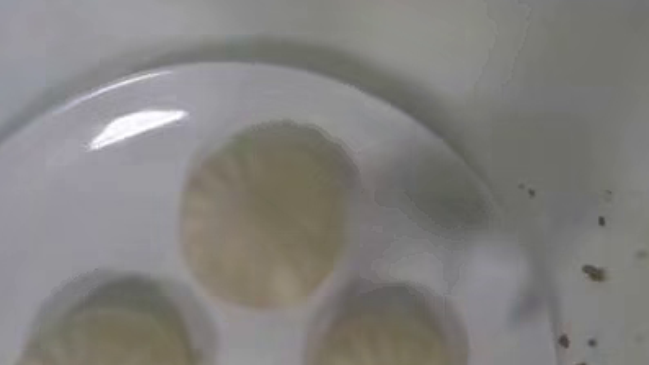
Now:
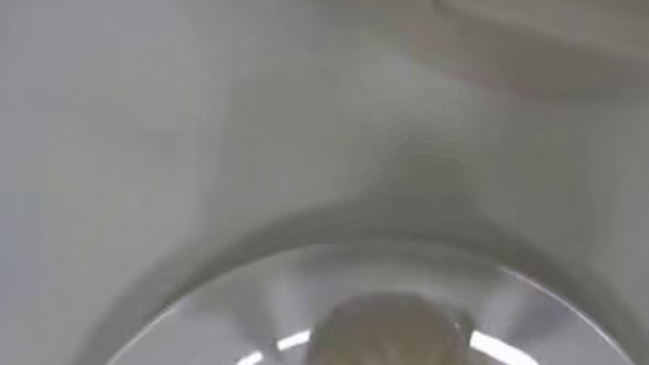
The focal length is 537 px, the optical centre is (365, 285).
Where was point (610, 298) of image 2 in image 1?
[483, 150]
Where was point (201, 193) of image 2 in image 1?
[92, 28]
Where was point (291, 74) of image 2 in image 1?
out of view
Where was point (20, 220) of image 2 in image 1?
out of view
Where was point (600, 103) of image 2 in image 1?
out of view
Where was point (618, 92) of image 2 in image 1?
out of view
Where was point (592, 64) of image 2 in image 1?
out of view
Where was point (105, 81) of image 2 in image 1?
out of view
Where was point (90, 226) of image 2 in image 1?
out of view
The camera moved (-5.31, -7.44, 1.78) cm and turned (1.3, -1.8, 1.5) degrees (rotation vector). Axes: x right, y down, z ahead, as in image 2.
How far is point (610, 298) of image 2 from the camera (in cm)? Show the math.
Same point in image 1: (483, 150)
Lens distortion: small
Corrected for the turn = (483, 150) rotated by (-1.3, 1.8, -1.5) degrees = (497, 159)
Parallax in y = 159 - 298 = -139 px
Pixels from centre = 159 - 285 = -126 px
Depth = (focal length * move down - pixels from centre * move ahead) / parallax = (537 * (-7.44) - (-126) * 1.78) / (-139) = (-3995.28 - (-224.28)) / (-139) = -3771 / (-139) = 27.1 cm
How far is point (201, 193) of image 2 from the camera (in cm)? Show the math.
Same point in image 1: (92, 28)
Lens distortion: small
Corrected for the turn = (92, 28) rotated by (-1.3, 1.8, -1.5) degrees = (109, 53)
Parallax in y = 53 - 193 = -140 px
Pixels from centre = 53 - 285 = -232 px
Depth = (focal length * move down - pixels from centre * move ahead) / parallax = (537 * (-7.44) - (-232) * 1.78) / (-140) = (-3995.28 - (-412.96)) / (-140) = -3582.32 / (-140) = 25.6 cm
